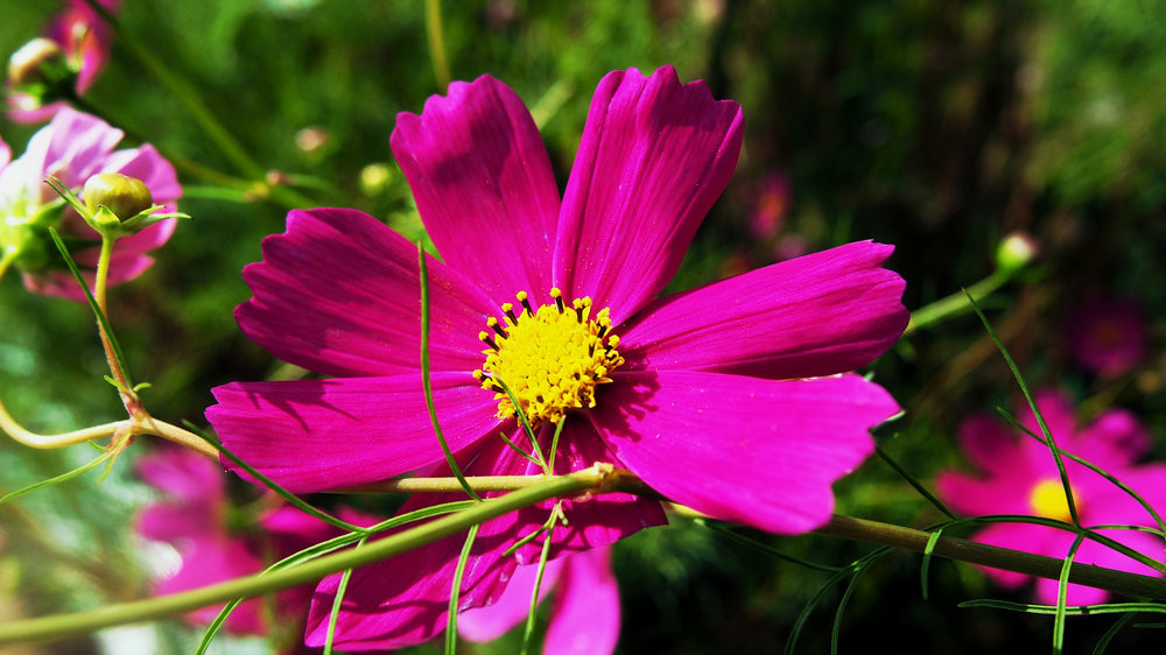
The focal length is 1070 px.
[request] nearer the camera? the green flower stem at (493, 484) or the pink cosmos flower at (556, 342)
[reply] It looks like the green flower stem is nearer.
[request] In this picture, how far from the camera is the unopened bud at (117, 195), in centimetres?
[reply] That's 11.6 cm.
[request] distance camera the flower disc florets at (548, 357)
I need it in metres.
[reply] 0.128 m, roughly.
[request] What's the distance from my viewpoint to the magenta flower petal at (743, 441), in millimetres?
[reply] About 108 mm.
